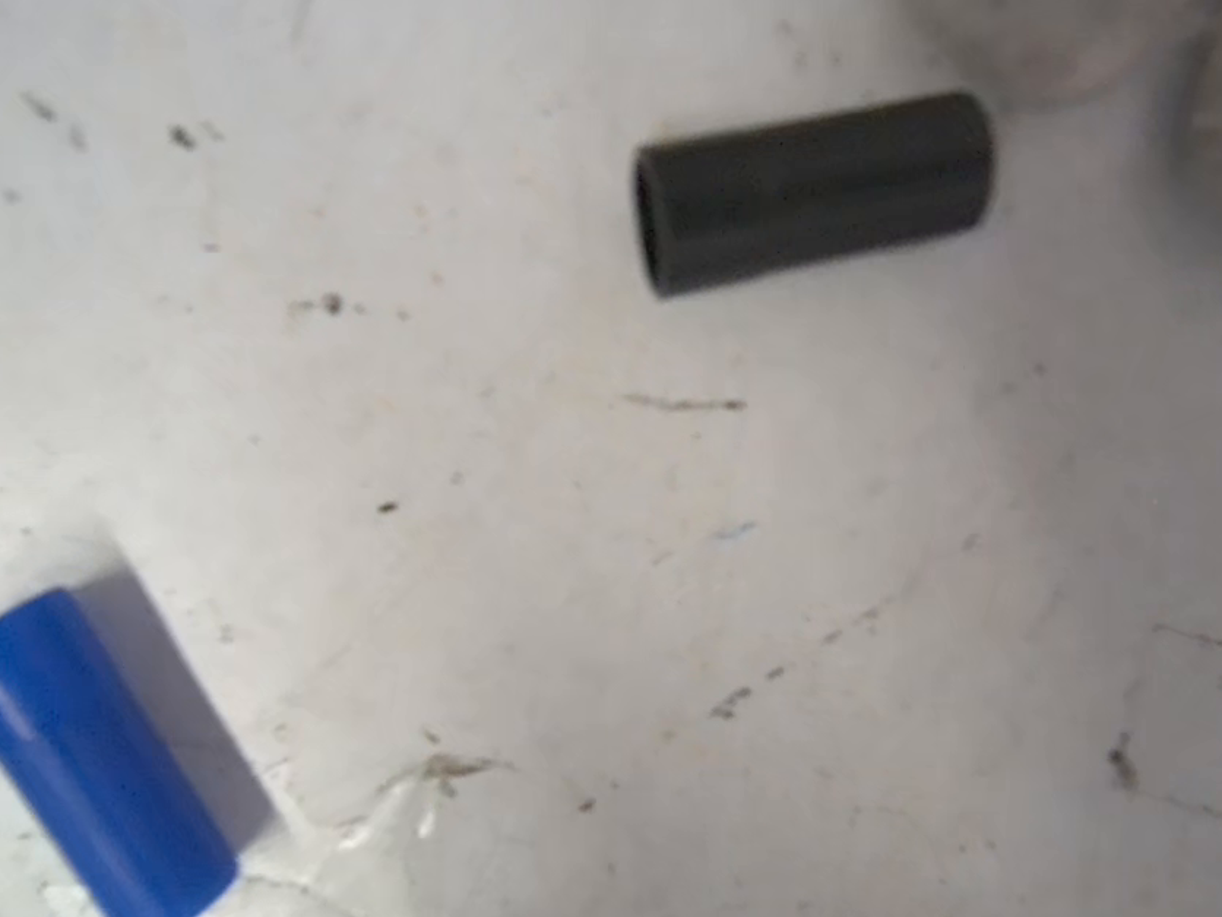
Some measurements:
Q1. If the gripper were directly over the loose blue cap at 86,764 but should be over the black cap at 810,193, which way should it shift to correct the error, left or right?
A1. right

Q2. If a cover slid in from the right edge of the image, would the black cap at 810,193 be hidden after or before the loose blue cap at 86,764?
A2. before

